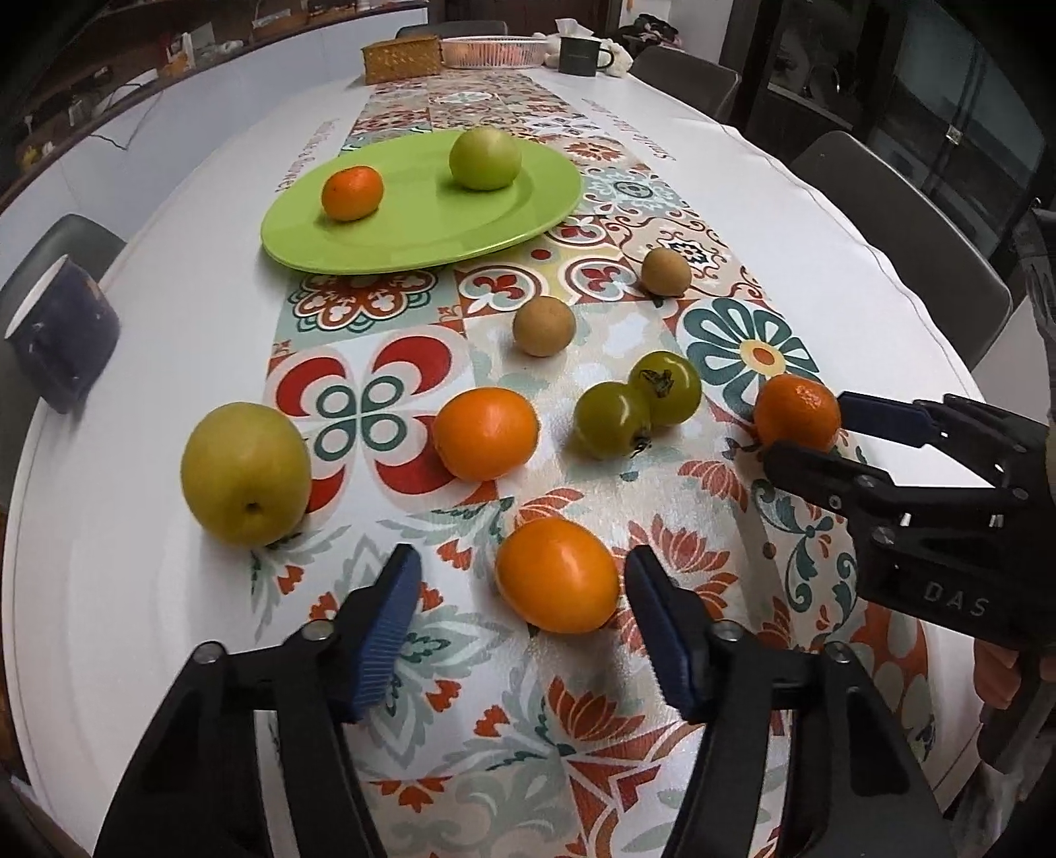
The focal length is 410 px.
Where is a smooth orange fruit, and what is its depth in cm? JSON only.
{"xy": [558, 574], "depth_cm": 10.4}
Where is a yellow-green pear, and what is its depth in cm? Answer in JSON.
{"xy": [245, 476], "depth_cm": 10.0}
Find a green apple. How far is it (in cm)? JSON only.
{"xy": [485, 158], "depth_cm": 21.3}
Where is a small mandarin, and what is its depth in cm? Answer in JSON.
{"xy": [352, 192], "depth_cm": 19.9}
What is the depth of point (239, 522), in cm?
10.3
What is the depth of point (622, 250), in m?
0.221
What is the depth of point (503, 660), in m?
0.117
